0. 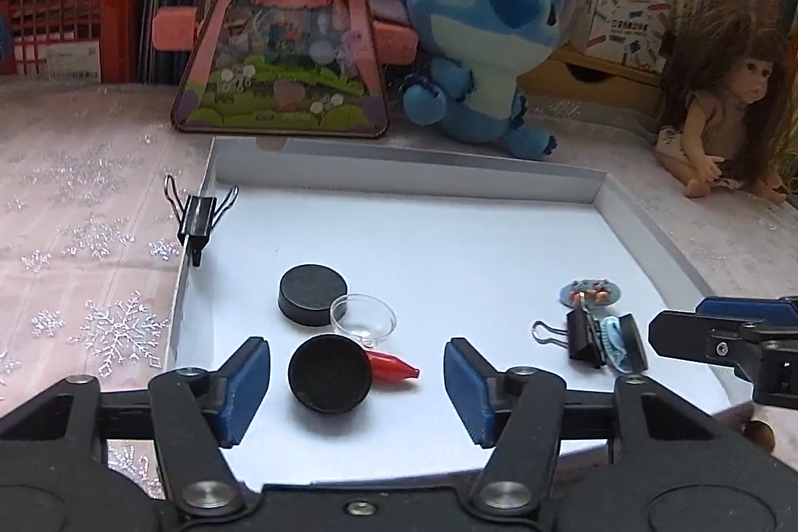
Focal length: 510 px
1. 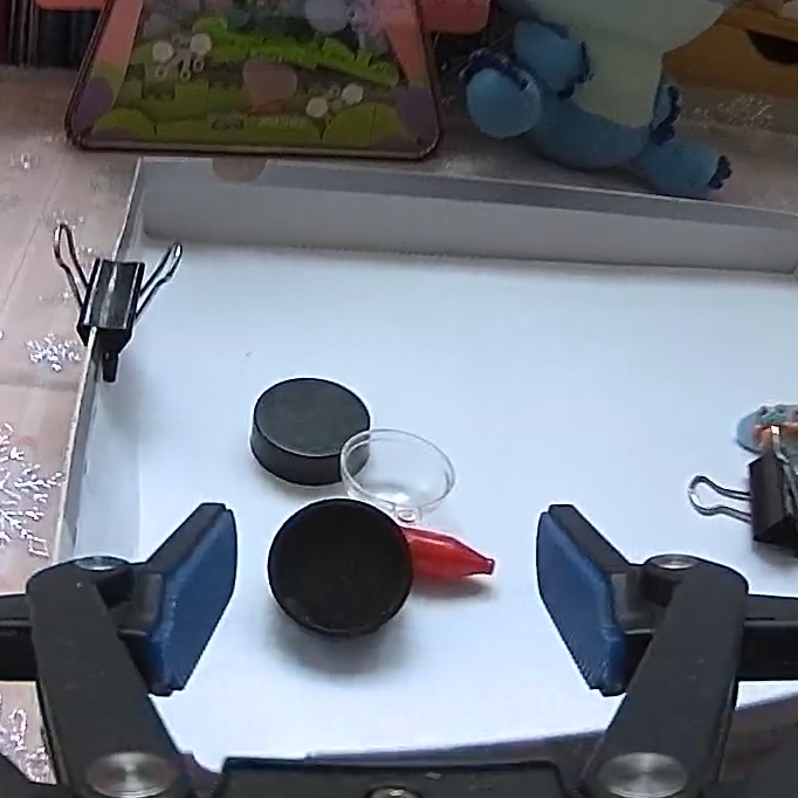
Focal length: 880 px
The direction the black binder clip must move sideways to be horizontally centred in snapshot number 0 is right.
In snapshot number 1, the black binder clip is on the left.
